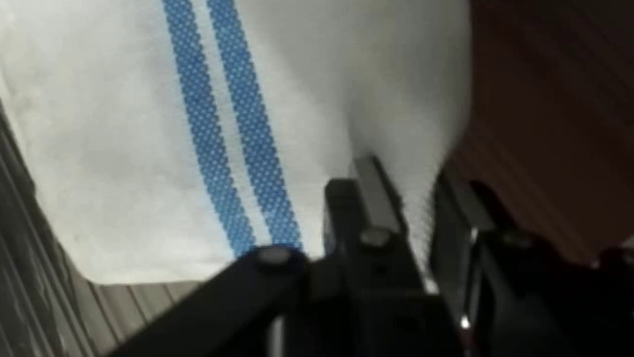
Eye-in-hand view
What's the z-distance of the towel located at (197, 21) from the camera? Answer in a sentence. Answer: From the look of it, the towel located at (197, 21) is 7.0in from the camera.
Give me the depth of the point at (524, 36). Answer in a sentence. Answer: The z-distance from the camera to the point at (524, 36) is 18.2in.
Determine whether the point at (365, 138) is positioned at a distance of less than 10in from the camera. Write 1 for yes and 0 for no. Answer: 1
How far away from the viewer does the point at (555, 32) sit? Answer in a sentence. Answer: From the viewpoint of this photo, the point at (555, 32) is 18.0in away.
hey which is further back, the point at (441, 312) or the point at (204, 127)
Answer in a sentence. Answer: Comparing how far the point at (441, 312) and the point at (204, 127) are from the camera, the farther is the point at (204, 127).
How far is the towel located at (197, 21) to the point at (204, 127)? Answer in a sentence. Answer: The segment joining the towel located at (197, 21) and the point at (204, 127) has a length of 1.1in.
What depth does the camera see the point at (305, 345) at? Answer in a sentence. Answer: From the viewpoint of this photo, the point at (305, 345) is 4.9in away.
